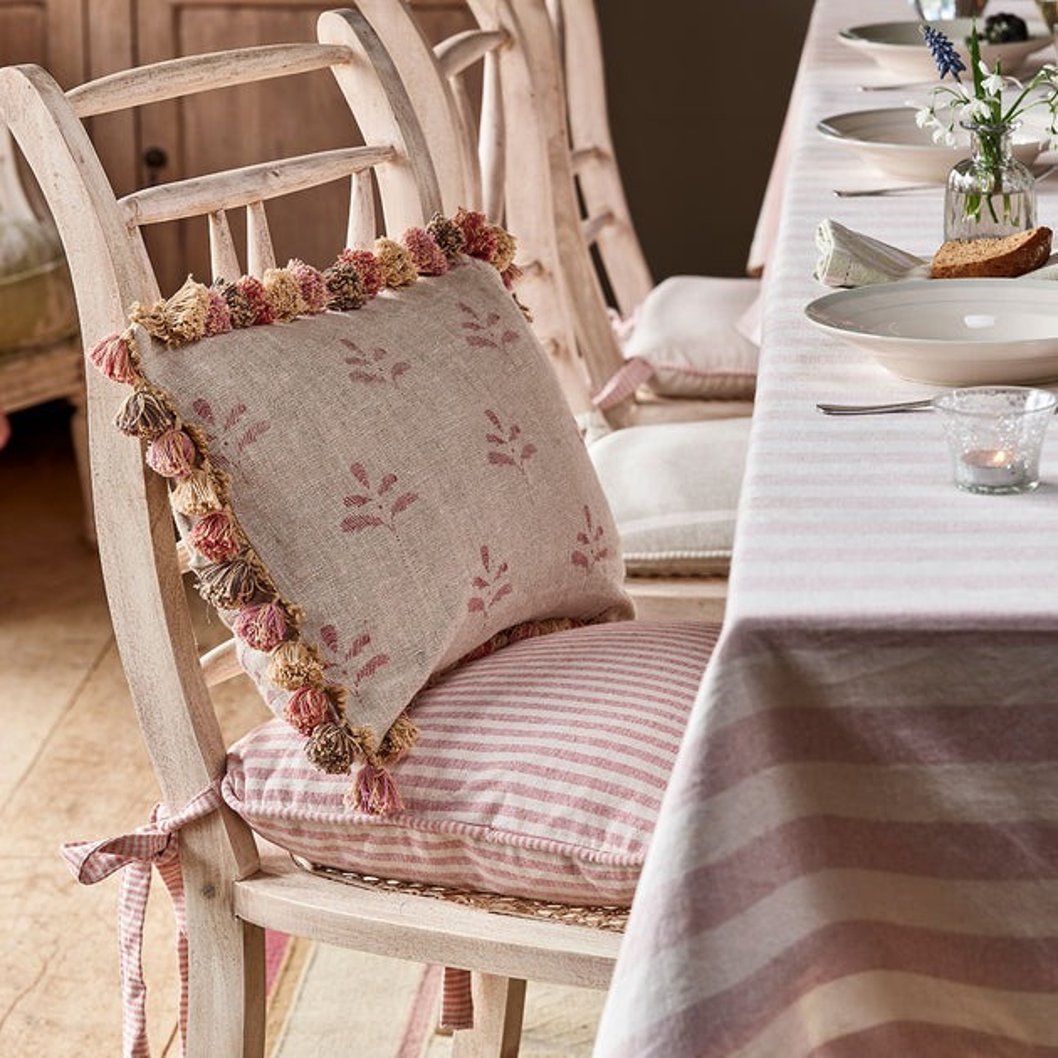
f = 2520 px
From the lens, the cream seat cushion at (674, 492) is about 2.75 m away.
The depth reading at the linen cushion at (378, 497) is 2.13 m.
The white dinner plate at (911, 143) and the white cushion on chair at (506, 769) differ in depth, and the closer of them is the white cushion on chair.
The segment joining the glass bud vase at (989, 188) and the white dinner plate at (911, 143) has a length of 0.62 m.
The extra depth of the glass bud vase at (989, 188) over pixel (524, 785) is 0.33 m.
